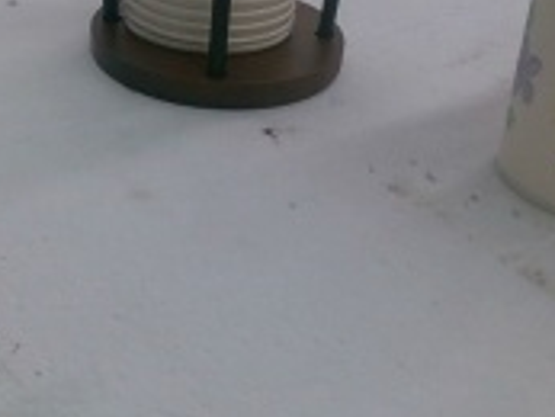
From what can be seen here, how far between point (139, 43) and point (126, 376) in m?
0.16

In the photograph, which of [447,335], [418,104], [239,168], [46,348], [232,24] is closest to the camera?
[46,348]

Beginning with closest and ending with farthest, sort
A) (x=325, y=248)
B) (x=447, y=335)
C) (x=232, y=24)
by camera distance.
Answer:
1. (x=447, y=335)
2. (x=325, y=248)
3. (x=232, y=24)

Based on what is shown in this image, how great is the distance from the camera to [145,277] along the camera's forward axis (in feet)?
0.60

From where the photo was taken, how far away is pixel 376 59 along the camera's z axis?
0.32 metres

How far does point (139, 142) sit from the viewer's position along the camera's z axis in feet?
0.78

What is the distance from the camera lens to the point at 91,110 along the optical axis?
25.0cm

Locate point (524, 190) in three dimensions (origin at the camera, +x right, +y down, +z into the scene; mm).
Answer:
(83, -6, 238)

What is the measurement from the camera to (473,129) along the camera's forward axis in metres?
0.28

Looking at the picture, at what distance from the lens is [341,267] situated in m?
0.20

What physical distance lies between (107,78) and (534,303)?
0.579 ft

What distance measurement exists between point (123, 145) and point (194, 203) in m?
0.04

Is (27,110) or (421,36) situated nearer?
(27,110)

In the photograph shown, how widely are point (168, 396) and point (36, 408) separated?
0.093 ft

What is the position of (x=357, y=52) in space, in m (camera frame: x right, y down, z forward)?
(0.037, -0.072, 0.322)

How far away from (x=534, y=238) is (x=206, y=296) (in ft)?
0.35

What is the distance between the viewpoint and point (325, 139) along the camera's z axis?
0.26m

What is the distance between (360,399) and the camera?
16.2 centimetres

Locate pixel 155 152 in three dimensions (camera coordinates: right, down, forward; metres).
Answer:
(-0.041, -0.019, 0.233)

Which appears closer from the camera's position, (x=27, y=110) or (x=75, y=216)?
(x=75, y=216)

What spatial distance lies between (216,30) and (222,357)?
0.13 meters

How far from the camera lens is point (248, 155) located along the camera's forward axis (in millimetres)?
239
